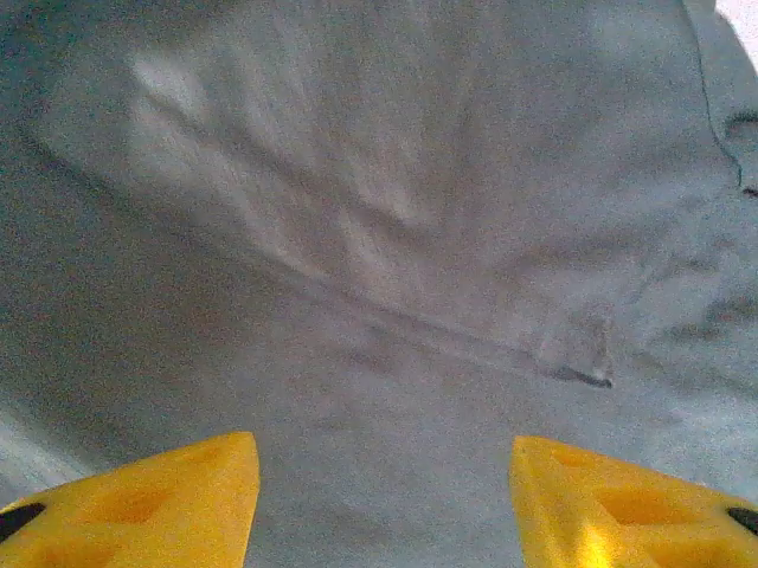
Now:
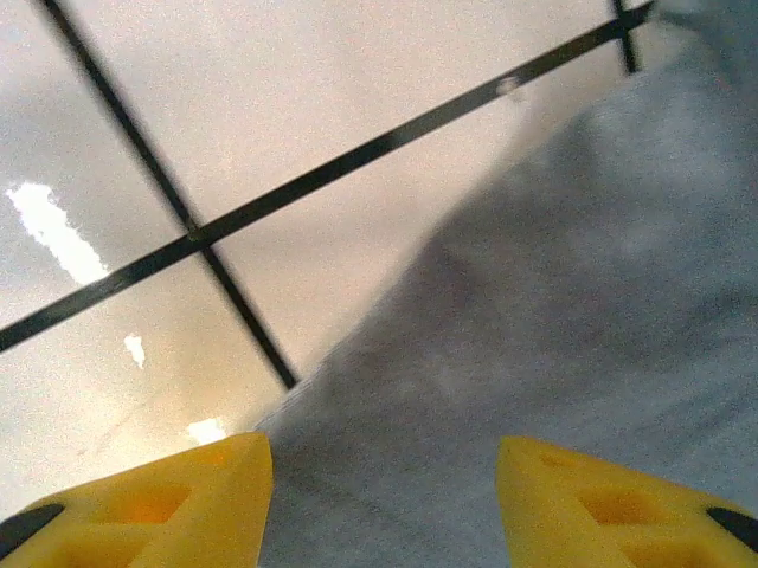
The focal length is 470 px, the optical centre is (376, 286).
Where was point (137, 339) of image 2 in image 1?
out of view
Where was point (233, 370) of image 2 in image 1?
out of view
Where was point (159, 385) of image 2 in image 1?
out of view
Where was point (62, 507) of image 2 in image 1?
on the gripper
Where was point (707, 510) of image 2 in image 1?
on the gripper
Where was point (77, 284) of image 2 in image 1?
out of view
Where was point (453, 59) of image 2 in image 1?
out of view
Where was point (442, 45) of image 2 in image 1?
out of view
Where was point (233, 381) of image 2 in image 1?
out of view
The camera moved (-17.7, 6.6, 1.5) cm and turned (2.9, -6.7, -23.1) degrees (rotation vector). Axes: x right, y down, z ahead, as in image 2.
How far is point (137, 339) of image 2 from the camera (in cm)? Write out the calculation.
Match in image 1: out of view, so can't triangulate
Depth by eye ≈ 9.5 cm
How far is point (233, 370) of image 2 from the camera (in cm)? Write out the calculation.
Match in image 1: out of view, so can't triangulate
Depth by eye ≈ 10.2 cm
